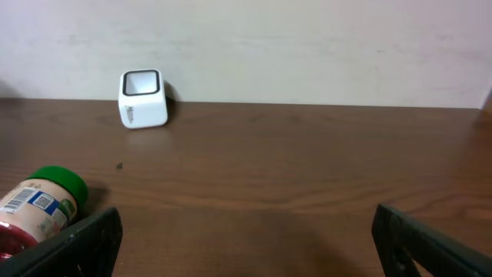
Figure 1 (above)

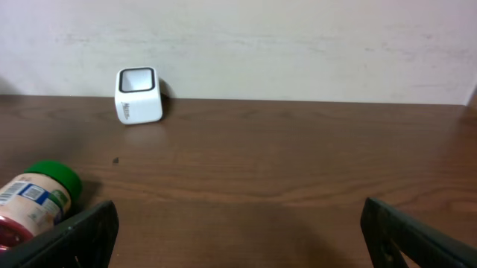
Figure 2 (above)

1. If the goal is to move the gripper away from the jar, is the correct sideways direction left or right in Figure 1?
right
